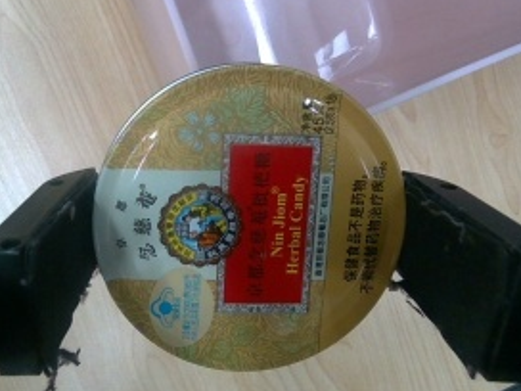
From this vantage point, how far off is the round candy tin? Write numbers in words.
eight centimetres
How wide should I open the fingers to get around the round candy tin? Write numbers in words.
six centimetres
